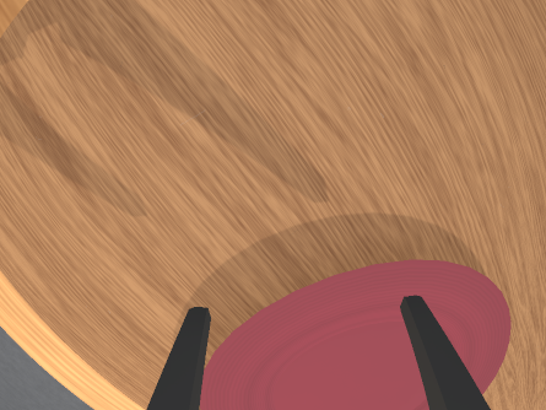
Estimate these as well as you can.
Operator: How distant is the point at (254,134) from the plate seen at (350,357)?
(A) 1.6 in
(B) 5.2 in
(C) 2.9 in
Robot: B
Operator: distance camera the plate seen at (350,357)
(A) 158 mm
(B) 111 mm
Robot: A
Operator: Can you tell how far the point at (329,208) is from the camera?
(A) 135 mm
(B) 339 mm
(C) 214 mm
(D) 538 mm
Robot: A
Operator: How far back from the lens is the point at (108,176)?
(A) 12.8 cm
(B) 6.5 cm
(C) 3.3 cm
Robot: A
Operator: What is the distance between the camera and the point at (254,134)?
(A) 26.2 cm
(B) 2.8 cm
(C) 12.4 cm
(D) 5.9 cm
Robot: C
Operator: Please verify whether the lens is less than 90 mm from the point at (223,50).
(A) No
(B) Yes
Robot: A
